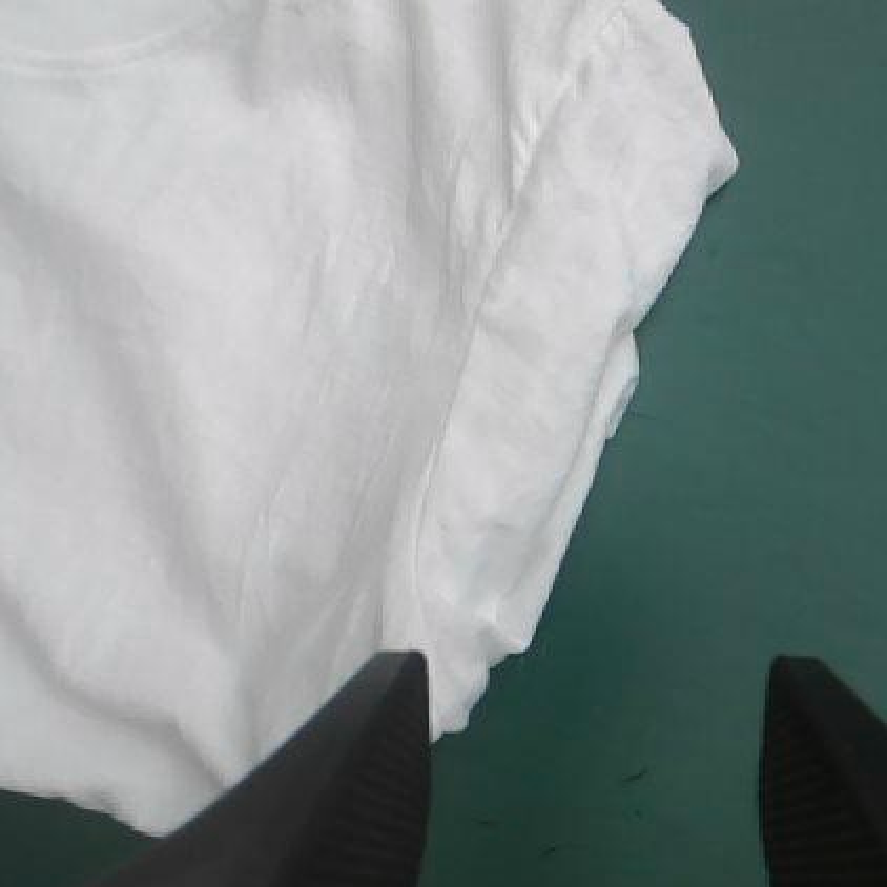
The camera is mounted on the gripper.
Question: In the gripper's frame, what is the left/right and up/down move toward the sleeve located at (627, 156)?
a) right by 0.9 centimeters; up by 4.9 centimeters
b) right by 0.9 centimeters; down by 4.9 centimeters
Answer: a)

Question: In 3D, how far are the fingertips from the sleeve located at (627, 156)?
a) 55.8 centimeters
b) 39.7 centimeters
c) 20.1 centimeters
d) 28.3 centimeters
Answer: c)

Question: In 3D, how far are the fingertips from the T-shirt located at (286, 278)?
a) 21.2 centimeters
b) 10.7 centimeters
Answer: a)

